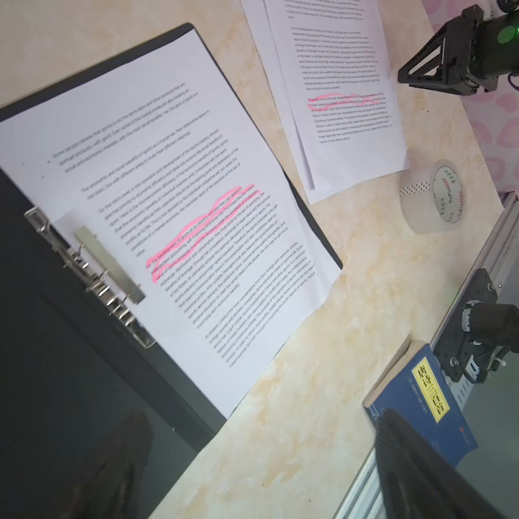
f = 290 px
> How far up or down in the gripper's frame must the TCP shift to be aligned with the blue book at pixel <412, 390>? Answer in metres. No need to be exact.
The up/down offset of the blue book at pixel <412, 390> from the tool axis, in the gripper's own frame, is 0.25 m down.
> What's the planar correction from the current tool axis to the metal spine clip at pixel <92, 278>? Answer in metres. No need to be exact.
Move the gripper 0.14 m to the left and 0.03 m down.
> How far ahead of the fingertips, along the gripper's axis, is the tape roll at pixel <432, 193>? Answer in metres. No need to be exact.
Still 0.34 m.
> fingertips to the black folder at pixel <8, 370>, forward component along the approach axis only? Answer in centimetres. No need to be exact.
I'd say 10 cm.
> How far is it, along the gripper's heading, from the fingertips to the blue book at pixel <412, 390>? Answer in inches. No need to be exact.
9 in along the approach axis.
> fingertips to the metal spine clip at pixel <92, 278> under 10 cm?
no
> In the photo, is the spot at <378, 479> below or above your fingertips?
In the photo, the spot at <378, 479> is below the fingertips.
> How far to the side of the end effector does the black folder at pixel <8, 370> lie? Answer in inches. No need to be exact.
It's 7 in to the left.
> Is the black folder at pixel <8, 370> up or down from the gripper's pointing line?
For pointing at the black folder at pixel <8, 370>, the required vertical shift in the gripper frame is down.
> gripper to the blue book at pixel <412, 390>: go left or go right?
I'm going with right.
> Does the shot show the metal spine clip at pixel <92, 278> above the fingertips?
Yes.
